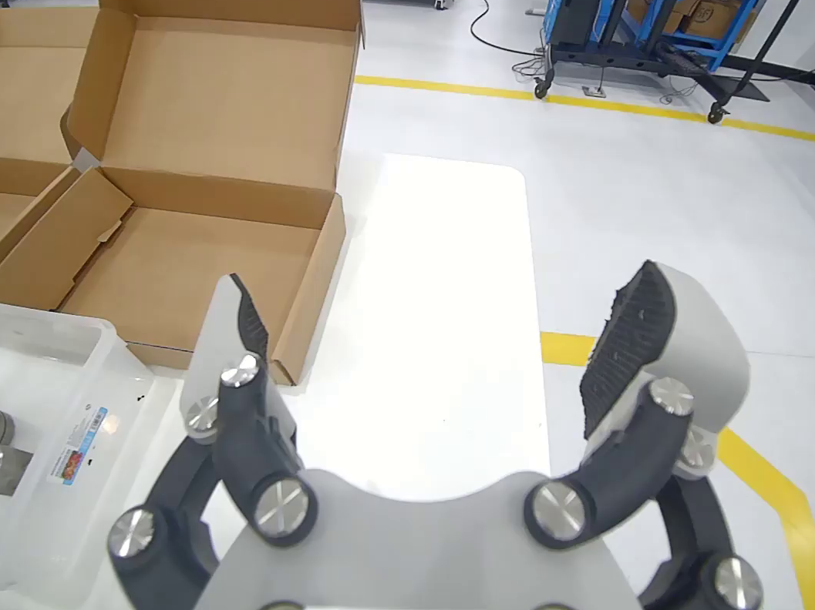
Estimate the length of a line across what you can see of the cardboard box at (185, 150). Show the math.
Actual size ≈ 32.8 cm
Endpoints: (69, 114), (339, 198)
Size in pixels = sqrt((339 - 69)^2 + (198 - 114)^2) = 283 px
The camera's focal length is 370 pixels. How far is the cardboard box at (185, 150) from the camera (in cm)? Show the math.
Depth = focal length * actual size / size in pixels = 370 * 32.8 / 283 = 42.9 cm
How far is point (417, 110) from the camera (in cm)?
185.4
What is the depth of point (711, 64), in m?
2.251
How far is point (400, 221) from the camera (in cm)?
50.1
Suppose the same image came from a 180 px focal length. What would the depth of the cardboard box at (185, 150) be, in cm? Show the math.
Depth = focal length * actual size / size in pixels = 180 * 32.8 / 283 = 20.9 cm
